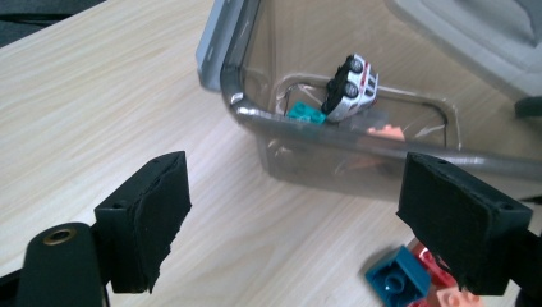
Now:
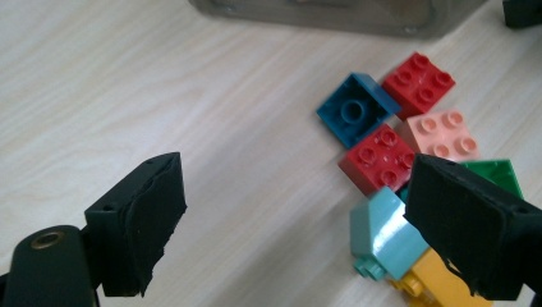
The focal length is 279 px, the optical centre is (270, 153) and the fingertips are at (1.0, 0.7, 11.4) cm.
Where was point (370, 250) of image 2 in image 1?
out of view
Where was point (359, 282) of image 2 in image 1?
out of view
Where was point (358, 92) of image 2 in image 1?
[398, 270]
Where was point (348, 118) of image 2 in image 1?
[390, 287]
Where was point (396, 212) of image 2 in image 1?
out of view
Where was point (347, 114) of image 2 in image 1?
[389, 284]
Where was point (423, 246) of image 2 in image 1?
out of view
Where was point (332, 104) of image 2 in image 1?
[379, 275]
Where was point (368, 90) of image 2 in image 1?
[406, 272]
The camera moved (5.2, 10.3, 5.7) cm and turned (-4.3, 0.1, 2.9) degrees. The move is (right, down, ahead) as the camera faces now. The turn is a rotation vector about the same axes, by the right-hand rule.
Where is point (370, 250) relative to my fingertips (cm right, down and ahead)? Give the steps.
Same point in image 1: out of view, so can't triangulate
Estimated depth ≈ 12.5 cm
Right of the camera = (x − centre x) × depth ÷ focal length = (370 − 270) × 12.5 ÷ 279 = 4.5 cm
Down from the camera = (y − centre y) × depth ÷ focal length = (250 − 153) × 12.5 ÷ 279 = 4.3 cm
Offset = (right, down, depth) − fingertips = (4.5, 4.3, 12.5) − (1.0, 0.7, 11.4) = (3.5, 3.6, 1.1) cm
If I closed now, would that point be between the fingertips? no
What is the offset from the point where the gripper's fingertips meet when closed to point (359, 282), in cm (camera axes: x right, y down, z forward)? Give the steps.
Same point in image 1: out of view, so can't triangulate
Estimated depth ≈ 14.9 cm
Right of the camera = (x − centre x) × depth ÷ focal length = (359 − 270) × 14.9 ÷ 279 = 4.8 cm
Down from the camera = (y − centre y) × depth ÷ focal length = (282 − 153) × 14.9 ÷ 279 = 6.9 cm
Offset = (right, down, depth) − fingertips = (4.8, 6.9, 14.9) − (1.0, 0.7, 11.4) = (3.8, 6.2, 3.5) cm
If I closed now, would that point be between the fingertips? no
